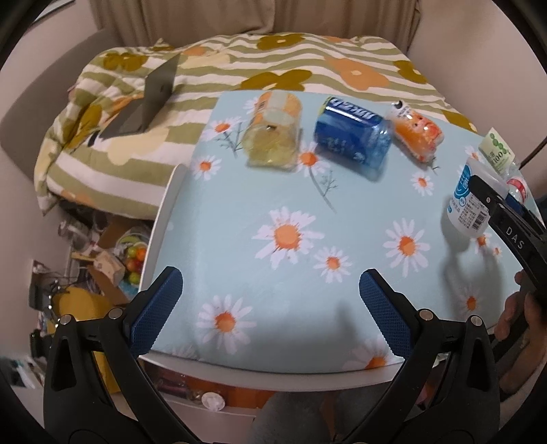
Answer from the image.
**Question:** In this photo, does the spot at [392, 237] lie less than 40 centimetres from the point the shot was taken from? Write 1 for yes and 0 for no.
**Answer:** 1

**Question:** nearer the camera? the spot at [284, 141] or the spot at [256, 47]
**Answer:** the spot at [284, 141]

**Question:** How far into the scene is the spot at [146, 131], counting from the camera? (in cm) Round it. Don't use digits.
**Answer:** fifty-seven centimetres

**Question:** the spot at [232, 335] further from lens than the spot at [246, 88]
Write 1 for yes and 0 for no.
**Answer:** 0

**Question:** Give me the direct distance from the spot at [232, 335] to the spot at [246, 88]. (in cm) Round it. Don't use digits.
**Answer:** seventy-three centimetres

